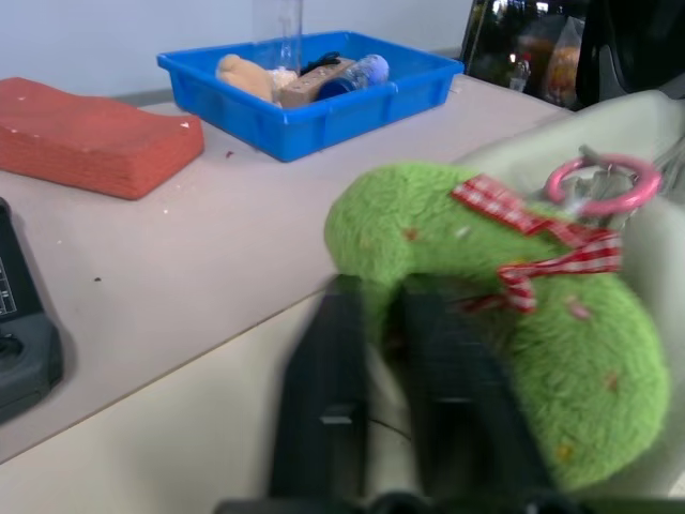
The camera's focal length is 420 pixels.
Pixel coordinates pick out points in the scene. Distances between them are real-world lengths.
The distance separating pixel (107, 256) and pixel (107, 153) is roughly 9.9 centimeters.
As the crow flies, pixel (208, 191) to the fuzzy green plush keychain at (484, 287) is 34.9 centimeters.
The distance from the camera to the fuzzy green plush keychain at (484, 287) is 9.3 centimeters.
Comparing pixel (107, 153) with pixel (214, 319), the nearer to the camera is pixel (214, 319).
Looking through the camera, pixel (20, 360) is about 20.1 centimeters away.
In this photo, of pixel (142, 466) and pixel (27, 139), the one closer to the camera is pixel (142, 466).
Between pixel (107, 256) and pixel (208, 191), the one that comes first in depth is pixel (107, 256).
